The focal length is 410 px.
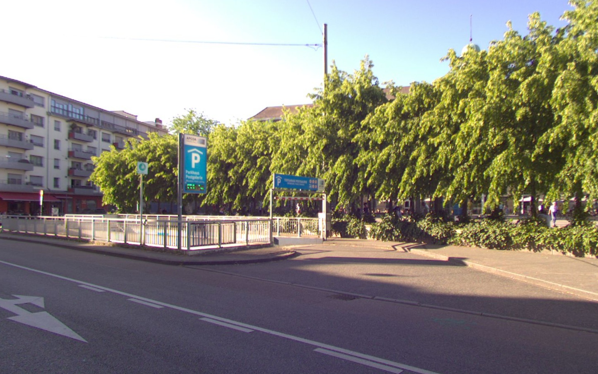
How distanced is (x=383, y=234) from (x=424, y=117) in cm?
526

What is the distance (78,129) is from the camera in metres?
66.5

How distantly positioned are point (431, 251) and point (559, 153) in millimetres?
4828

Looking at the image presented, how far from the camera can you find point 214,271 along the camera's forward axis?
1086 centimetres

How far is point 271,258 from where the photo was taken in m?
12.6

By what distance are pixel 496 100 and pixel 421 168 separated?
3.46 m

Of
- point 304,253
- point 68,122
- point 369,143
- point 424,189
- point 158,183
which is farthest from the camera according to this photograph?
point 68,122

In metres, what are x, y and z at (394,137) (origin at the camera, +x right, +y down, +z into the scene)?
(3.95, -1.96, 17.26)

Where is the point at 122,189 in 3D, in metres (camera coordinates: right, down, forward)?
(-14.84, 0.23, 34.35)

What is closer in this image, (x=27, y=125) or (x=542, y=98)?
(x=542, y=98)

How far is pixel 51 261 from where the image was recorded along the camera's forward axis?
12240 millimetres

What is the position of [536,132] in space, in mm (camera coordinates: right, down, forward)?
(7414, -1630, 13217)

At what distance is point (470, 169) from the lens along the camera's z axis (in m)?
14.7

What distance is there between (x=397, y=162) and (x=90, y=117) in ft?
213

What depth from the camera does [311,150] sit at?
67.0 feet

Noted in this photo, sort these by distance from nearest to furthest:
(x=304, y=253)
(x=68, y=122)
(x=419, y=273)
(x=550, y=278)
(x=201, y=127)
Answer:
(x=550, y=278) < (x=419, y=273) < (x=304, y=253) < (x=201, y=127) < (x=68, y=122)

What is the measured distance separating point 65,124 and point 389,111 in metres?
60.9

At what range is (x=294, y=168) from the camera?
23275 millimetres

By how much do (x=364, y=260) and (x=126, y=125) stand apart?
74.1 metres

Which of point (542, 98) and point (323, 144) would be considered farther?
point (323, 144)

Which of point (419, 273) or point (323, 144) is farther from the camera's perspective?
point (323, 144)

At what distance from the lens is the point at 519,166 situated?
1299cm

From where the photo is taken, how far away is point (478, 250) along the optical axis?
46.9ft
